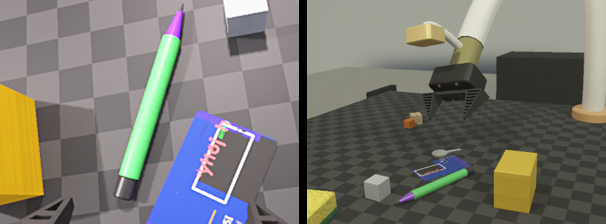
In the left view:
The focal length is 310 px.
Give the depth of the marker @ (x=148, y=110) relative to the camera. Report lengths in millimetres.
195mm

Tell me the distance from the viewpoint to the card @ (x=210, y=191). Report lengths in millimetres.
182mm

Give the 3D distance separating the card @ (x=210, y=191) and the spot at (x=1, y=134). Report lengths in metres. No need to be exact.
0.13m

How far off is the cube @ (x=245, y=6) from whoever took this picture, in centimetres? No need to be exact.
18cm

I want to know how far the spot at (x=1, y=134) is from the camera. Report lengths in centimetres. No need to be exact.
19cm

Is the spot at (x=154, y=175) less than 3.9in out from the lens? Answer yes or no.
no

